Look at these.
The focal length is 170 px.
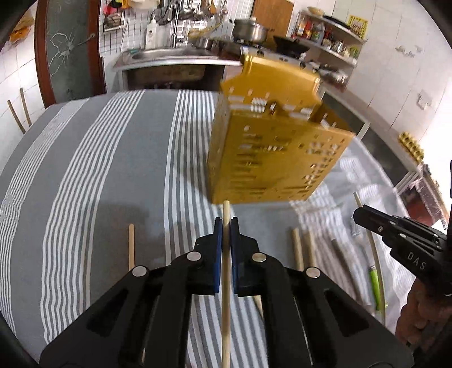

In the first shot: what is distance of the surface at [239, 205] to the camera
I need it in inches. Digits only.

8.9

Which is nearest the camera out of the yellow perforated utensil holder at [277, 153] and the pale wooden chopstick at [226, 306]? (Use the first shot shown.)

pale wooden chopstick

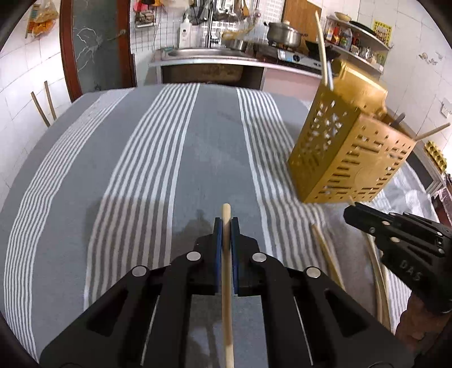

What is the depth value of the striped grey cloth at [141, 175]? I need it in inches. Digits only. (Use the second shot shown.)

7.6

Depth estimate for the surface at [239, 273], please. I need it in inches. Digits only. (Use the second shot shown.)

2.8

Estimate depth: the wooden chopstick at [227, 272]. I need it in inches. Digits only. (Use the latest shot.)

4.1

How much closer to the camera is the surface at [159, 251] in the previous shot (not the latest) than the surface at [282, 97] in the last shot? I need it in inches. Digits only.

9.3

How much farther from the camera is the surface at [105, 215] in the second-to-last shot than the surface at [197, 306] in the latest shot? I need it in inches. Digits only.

2.3

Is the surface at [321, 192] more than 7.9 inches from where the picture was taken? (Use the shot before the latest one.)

Yes.

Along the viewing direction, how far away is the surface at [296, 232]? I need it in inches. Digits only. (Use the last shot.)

6.7

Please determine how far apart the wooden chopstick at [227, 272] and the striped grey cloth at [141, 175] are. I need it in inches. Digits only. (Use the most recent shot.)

5.9

